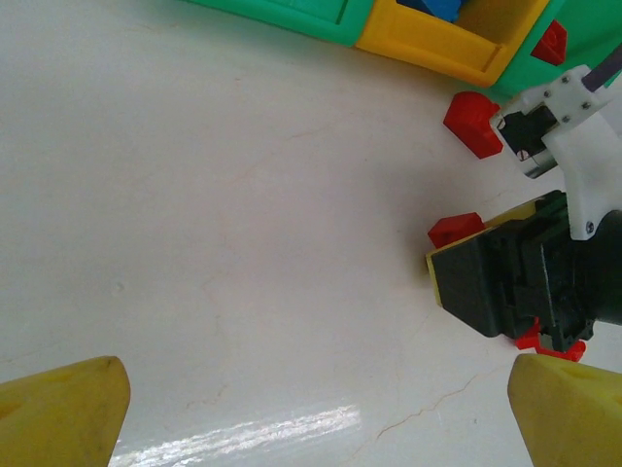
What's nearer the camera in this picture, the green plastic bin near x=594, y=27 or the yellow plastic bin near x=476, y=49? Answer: yellow plastic bin
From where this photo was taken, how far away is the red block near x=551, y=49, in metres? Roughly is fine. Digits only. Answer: 0.30
